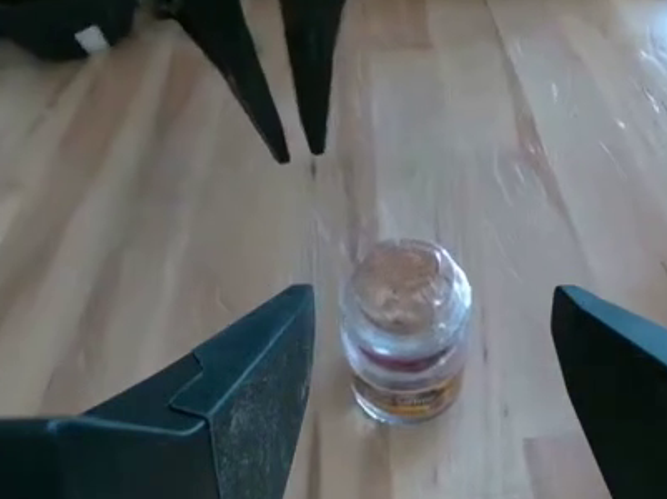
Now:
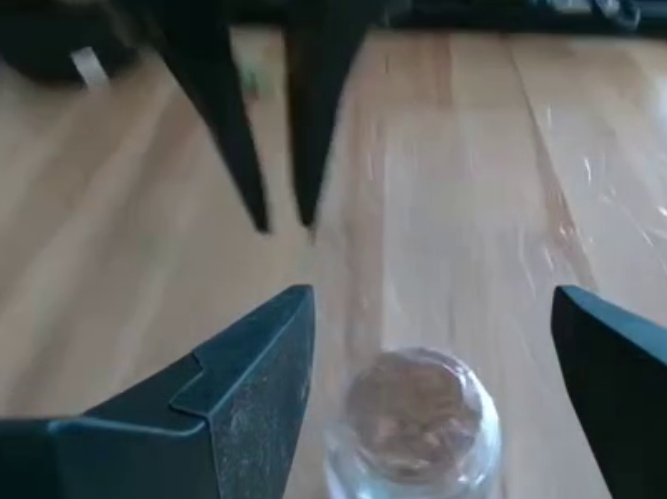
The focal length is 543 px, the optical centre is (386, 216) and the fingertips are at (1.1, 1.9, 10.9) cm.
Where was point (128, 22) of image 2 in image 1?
[153, 0]
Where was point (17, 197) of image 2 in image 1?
[47, 164]
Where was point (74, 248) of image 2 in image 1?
[107, 199]
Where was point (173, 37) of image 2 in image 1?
[195, 10]
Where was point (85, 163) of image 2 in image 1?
[103, 128]
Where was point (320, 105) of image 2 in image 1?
[317, 59]
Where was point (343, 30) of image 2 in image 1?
out of view
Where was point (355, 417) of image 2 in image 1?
[360, 291]
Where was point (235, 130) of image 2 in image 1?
[255, 87]
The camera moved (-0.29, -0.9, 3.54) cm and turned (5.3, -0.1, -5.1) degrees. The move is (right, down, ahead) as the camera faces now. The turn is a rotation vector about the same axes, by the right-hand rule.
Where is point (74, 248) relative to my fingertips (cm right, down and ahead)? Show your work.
Match in image 1: (107, 199)
Lens distortion: small
Without the rotation = (107, 199) rotated by (-5.3, 0.1, 5.1) degrees = (109, 225)
Shift in x = 109 - 74 = 35 px
Pixels from centre = 109 - 386 = -277 px
Depth = (focal length × move right - pixels from centre × move ahead) / shift = (543 × (-0.29) - (-277) × 3.54) / 35 = (-157.47 - (-980.58)) / 35 = 823.11 / 35 = 23.5 cm
Right of the camera = (x - centre x) × depth / focal length = (74 - 386) × 23.5 / 543 = -13.5 cm
Down from the camera = (y - centre y) × depth / focal length = (248 - 216) × 23.5 / 543 = 1.4 cm
From the fingertips = (right, down, depth) - fingertips = (-13.5, 1.4, 23.5) - (1.1, 1.9, 10.9) = (-14.6, -0.5, 12.6) cm
If I closed now, would that point be between the fingertips? no
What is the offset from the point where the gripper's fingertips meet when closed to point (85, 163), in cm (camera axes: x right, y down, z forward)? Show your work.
Match in image 1: (103, 128)
Lens distortion: small
Without the rotation = (103, 128) rotated by (-5.3, 0.1, 5.1) degrees = (114, 155)
Shift in x = 114 - 85 = 29 px
Pixels from centre = 114 - 386 = -272 px
Depth = (focal length × move right - pixels from centre × move ahead) / shift = (543 × (-0.29) - (-272) × 3.54) / 29 = (-157.47 - (-962.88)) / 29 = 805.41 / 29 = 27.8 cm
Right of the camera = (x - centre x) × depth / focal length = (85 - 386) × 27.8 / 543 = -15.4 cm
Down from the camera = (y - centre y) × depth / focal length = (163 - 216) × 27.8 / 543 = -2.7 cm
From the fingertips = (right, down, depth) - fingertips = (-15.4, -2.7, 27.8) - (1.1, 1.9, 10.9) = (-16.5, -4.6, 16.9) cm
If I closed now, would that point be between the fingertips? no
